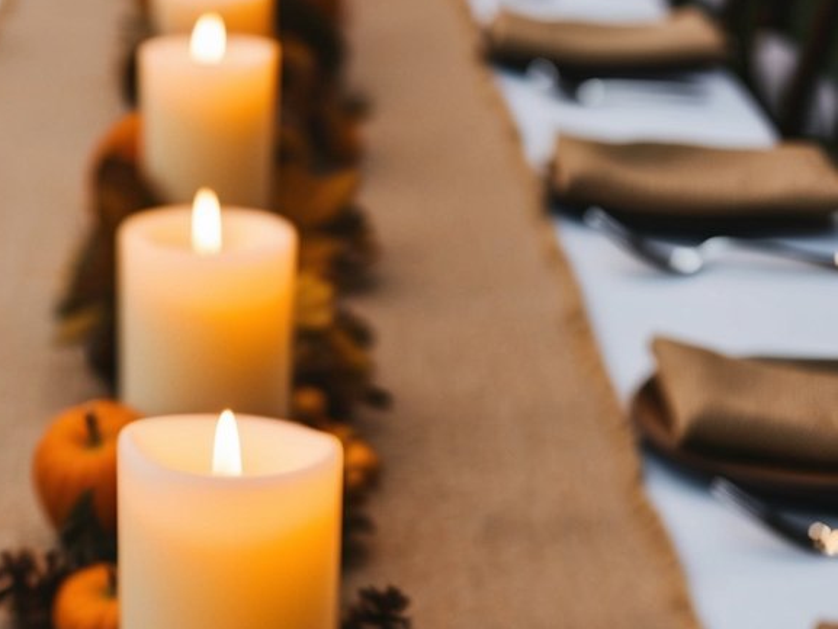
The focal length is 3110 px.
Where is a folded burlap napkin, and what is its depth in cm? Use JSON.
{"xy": [607, 42], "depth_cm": 211.0}
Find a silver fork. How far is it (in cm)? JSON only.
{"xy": [779, 519], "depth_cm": 139.3}
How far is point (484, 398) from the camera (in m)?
1.570
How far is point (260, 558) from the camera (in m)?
1.125
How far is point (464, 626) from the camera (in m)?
1.336
